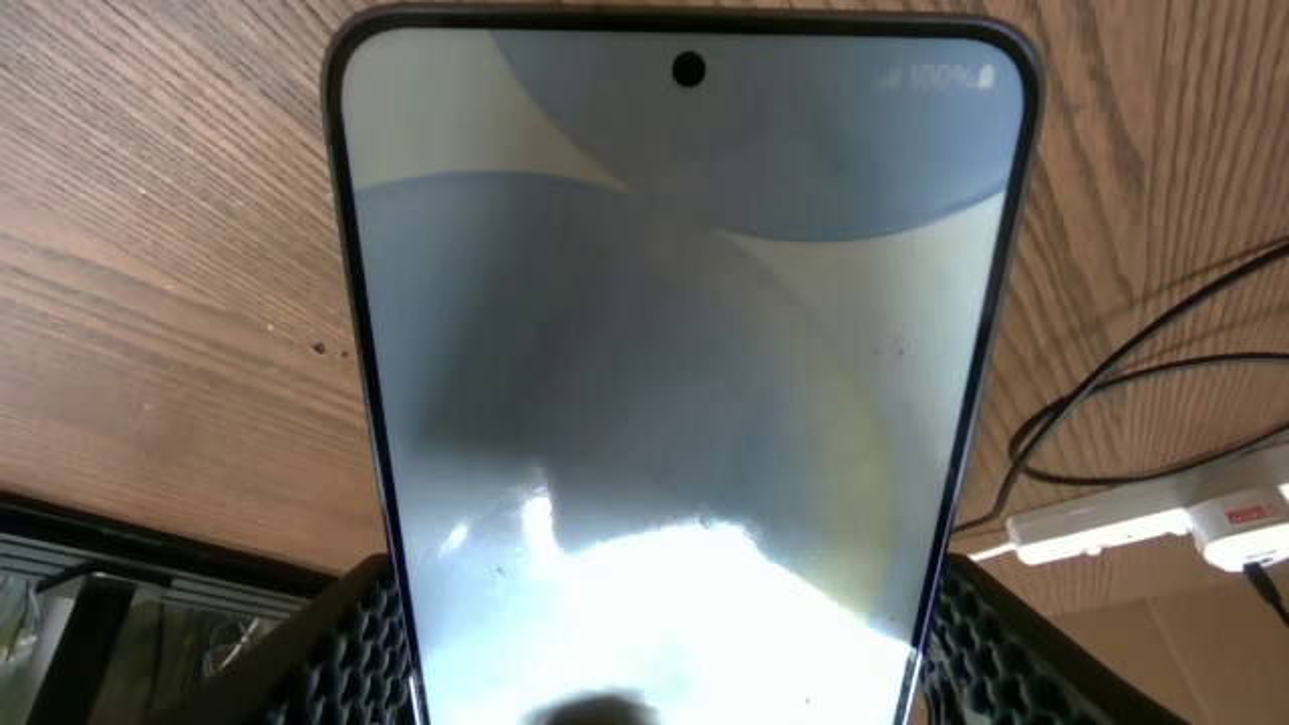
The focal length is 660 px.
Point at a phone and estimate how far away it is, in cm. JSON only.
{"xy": [677, 204], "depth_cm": 6.7}
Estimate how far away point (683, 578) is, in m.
0.087
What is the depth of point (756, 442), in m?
0.078
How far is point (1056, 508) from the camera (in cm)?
46.0
